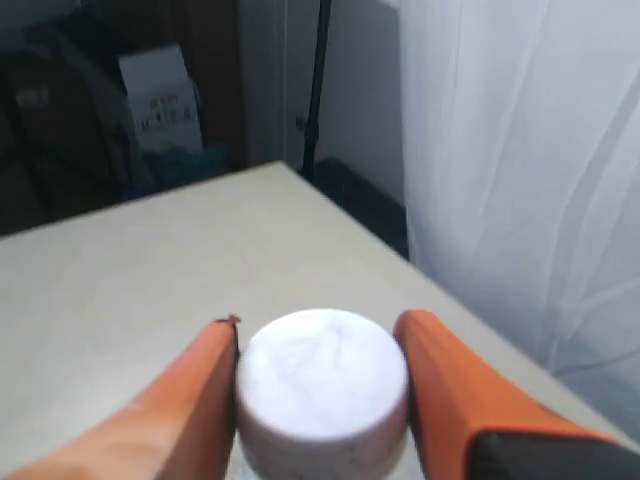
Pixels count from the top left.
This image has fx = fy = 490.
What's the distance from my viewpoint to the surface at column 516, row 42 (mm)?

566

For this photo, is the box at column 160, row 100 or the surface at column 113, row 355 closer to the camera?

surface at column 113, row 355

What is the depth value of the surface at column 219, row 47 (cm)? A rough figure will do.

172

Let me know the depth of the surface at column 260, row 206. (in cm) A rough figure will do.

84

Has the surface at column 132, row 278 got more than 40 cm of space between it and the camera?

yes

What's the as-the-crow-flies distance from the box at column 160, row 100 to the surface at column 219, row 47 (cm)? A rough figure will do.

35

